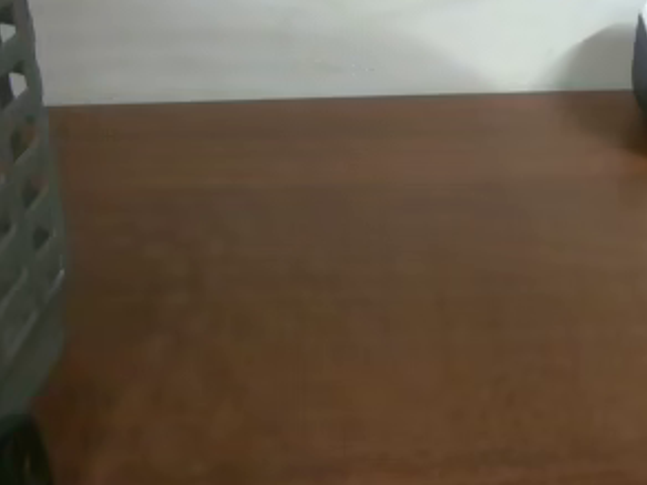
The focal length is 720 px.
**the depth at the point at (x=577, y=300) (centimeters)?**
37.5 cm

**I'd like the distance from the camera to the point at (x=475, y=348). I need it in centimeters.**
35.3 cm

**Range to the point at (x=111, y=127) (centimeters)?**
60.9 cm

**farther from camera: the point at (x=623, y=149) or the point at (x=207, y=56)?**
the point at (x=207, y=56)

